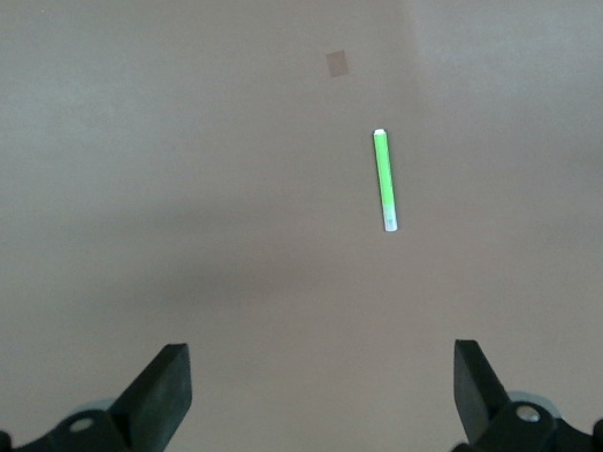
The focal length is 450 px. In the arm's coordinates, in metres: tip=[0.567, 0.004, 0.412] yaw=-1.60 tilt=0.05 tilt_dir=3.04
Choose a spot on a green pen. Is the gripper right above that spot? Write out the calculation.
Green pen: at (383, 179)
Where the gripper would land: (345, 182)
Gap right in the image ≈ 0.049 m
Gap up in the image ≈ 0.002 m
Image right, in the arm's axes = (cos(yaw), sin(yaw)) = (cos(-1.60), sin(-1.60)) = (-0.029, -1.000)
Image up, in the arm's axes = (-sin(yaw), cos(yaw)) = (1.000, -0.029)
Move = gap right × image right + gap up × image up = 0.049 × (-0.029, -1.000) + 0.002 × (1.000, -0.029) = (0.001, -0.049) m
New position = tip + move = (0.567, 0.004) + (0.001, -0.049) = (0.568, -0.045) m
Length of the move = √(0.001² + (-0.049)²) = 0.049 m
Lined up (within 0.02 m)? 0.049 ≥ 0.02, so no
